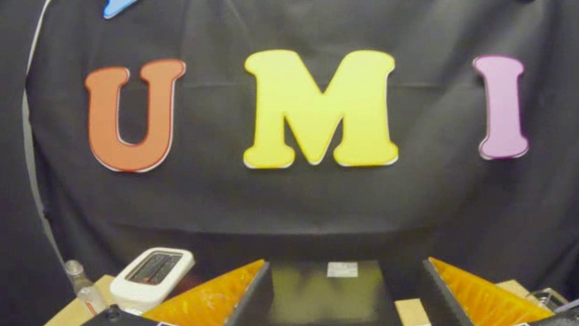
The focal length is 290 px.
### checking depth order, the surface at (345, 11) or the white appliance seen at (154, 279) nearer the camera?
The nearer one is the white appliance seen at (154, 279).

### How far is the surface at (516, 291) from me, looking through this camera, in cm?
Estimated at 47.4 centimetres.

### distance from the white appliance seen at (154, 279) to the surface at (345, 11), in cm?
Looks like 75.8 centimetres.

